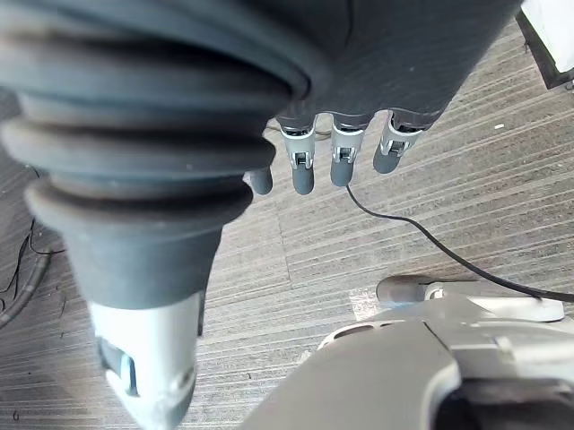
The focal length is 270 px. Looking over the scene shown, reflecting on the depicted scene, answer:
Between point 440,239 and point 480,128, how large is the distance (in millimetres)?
248

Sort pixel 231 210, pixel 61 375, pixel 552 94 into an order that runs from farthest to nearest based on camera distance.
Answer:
pixel 61 375
pixel 552 94
pixel 231 210

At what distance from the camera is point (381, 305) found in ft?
2.01

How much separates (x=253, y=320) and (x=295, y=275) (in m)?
0.17

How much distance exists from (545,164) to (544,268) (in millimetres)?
204

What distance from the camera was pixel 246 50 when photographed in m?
0.05

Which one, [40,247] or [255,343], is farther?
[40,247]

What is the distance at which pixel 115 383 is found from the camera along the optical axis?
0.07 meters

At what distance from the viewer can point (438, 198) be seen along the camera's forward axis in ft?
1.94

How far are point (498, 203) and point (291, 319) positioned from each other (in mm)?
523

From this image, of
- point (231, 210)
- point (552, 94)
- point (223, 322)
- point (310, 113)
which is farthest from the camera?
point (223, 322)

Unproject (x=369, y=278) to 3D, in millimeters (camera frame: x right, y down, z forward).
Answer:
(209, 123, 630)

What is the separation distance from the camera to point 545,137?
532 mm

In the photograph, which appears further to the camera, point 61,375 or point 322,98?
point 61,375

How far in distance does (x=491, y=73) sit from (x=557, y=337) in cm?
70.3

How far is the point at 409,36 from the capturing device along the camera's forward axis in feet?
0.19

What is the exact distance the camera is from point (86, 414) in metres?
0.95

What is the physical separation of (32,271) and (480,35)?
1538mm

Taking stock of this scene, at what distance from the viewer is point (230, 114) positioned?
0.172ft

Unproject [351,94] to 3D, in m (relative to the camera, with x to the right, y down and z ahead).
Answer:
(0.019, -0.036, 0.074)

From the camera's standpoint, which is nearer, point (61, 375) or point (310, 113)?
point (310, 113)

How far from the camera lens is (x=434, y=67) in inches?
2.72

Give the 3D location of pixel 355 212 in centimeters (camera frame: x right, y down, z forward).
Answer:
(18.2, -3.0, 65.1)
